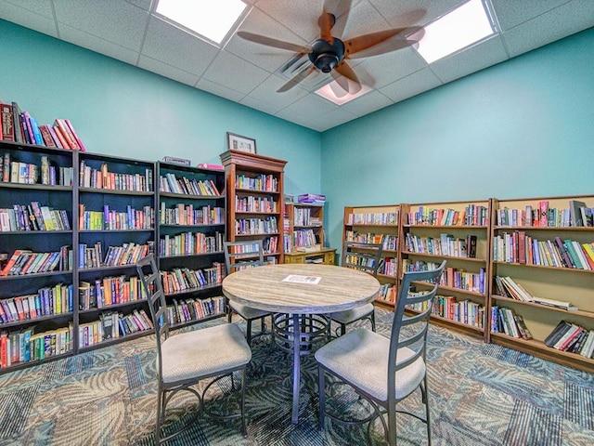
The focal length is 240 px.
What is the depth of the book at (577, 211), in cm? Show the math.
Edge pixels: (577, 200), (577, 226)
Actual span ≈ 22.3 cm
Span in pixels = 226 − 200 = 26 px
Distance from the camera = focal length × actual span / span in pixels = 240 × 22.3 / 26 = 205.8 cm
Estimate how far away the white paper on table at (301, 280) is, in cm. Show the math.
Edge pixels: (284, 278), (320, 281)
Actual span ≈ 26.9 cm
Span in pixels = √((320 − 284)² + (281 − 278)²) = 36 px
Distance from the camera = focal length × actual span / span in pixels = 240 × 26.9 / 36 = 179.3 cm
